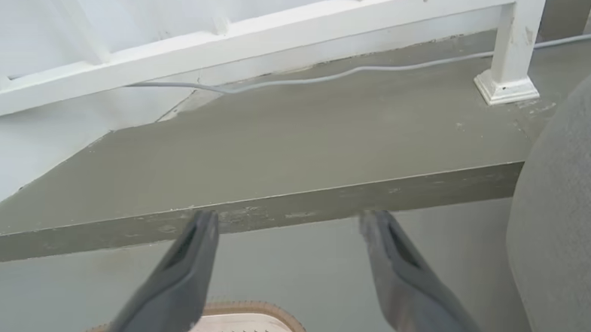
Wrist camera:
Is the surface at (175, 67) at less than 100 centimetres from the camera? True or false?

True

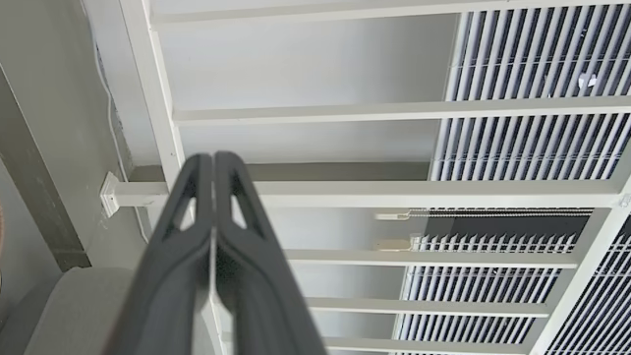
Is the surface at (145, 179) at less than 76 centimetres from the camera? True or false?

False

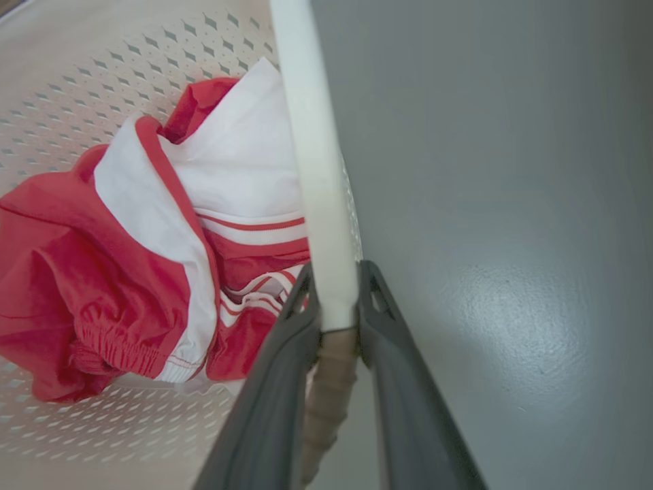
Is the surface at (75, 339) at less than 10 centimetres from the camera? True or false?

False

